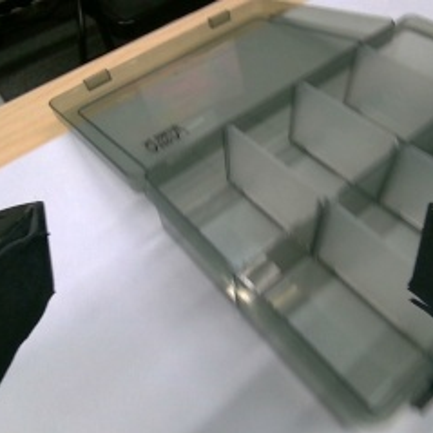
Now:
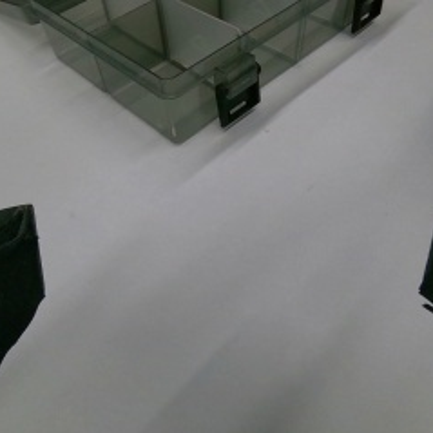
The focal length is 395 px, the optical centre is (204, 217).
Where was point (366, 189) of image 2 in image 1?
out of view
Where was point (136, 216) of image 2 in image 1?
out of view
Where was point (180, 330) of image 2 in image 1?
out of view
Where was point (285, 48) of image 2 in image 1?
out of view
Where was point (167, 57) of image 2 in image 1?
[312, 252]
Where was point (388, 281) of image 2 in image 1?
out of view
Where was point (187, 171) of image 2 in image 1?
out of view
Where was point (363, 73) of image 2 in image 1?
out of view
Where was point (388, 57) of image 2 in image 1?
out of view
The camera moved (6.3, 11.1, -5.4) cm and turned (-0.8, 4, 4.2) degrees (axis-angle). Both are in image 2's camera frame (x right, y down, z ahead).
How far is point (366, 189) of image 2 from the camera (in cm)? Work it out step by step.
Match in image 1: out of view, so can't triangulate
Estimated depth ≈ 18.2 cm
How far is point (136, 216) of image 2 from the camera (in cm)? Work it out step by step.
Match in image 1: out of view, so can't triangulate
Estimated depth ≈ 18.3 cm
